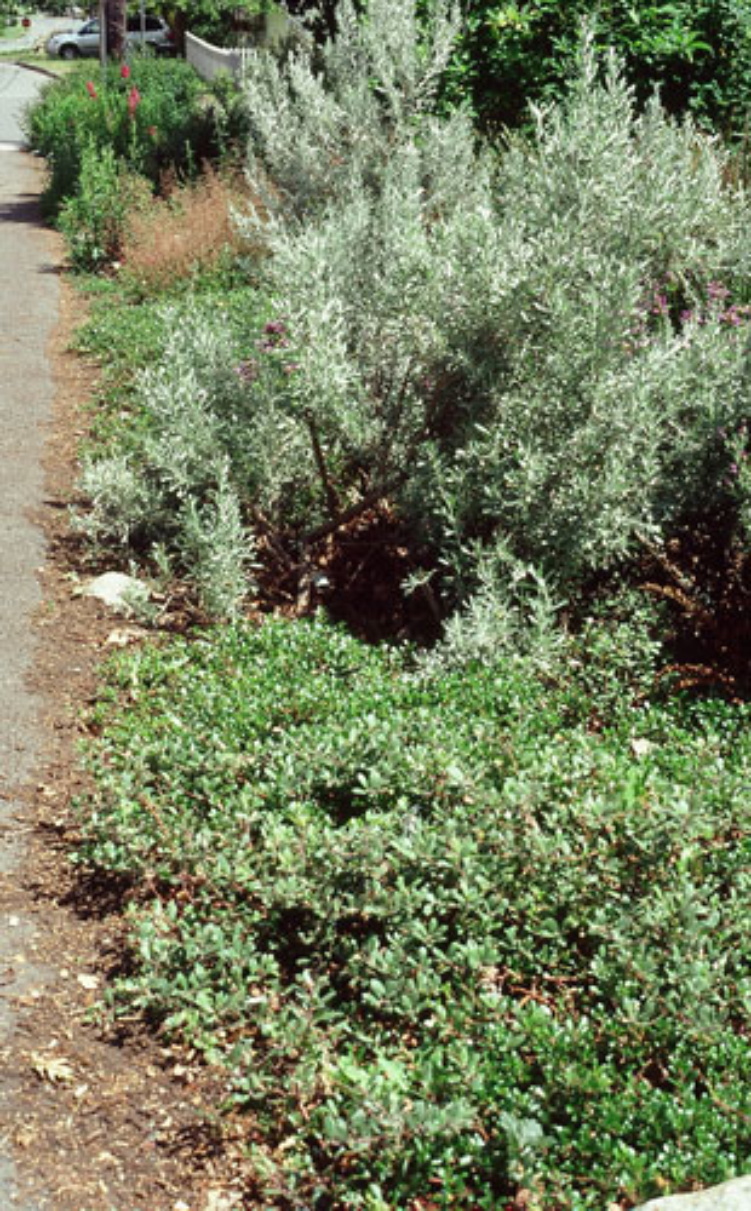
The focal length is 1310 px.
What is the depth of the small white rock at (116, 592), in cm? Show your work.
Edge pixels: (83, 592), (149, 592)
Actual size ≈ 29.5 cm
Apparent size = 149 - 83 = 66 px
Distance from the camera = focal length · actual size / apparent size = 1310 · 29.5 / 66 = 585.5 cm
